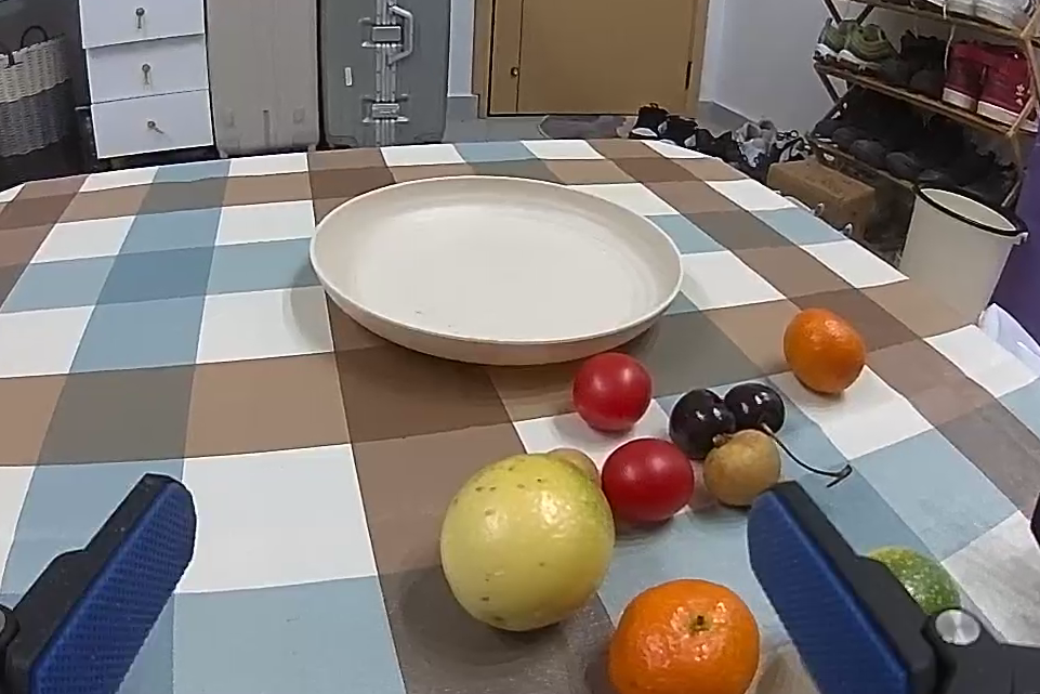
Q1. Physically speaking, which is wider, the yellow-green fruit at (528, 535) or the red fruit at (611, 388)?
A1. the yellow-green fruit

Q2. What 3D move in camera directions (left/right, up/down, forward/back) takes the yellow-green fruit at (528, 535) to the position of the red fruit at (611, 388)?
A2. 4.6 centimetres right, 2.9 centimetres up, 10.4 centimetres forward

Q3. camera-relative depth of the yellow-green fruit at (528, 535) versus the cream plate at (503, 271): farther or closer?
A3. closer

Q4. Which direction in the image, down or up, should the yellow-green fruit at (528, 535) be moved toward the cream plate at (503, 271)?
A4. up

